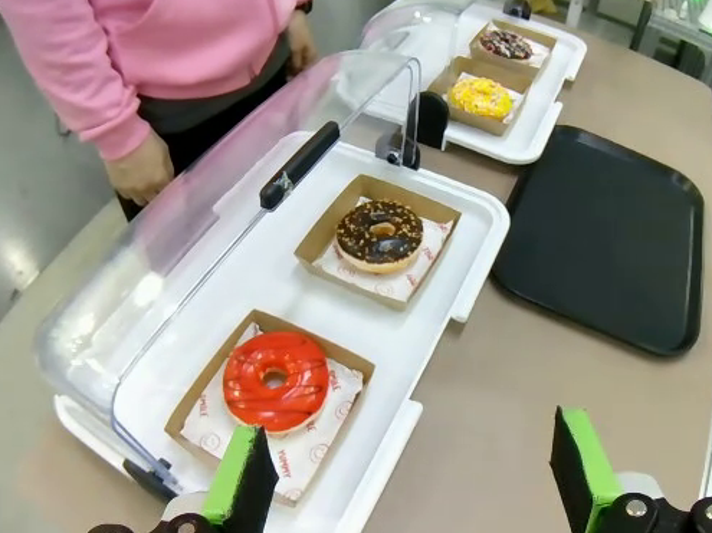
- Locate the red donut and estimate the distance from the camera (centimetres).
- (275, 378), 45 centimetres
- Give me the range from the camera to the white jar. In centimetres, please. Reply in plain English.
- I can't answer that: there isn't a white jar in the photo.
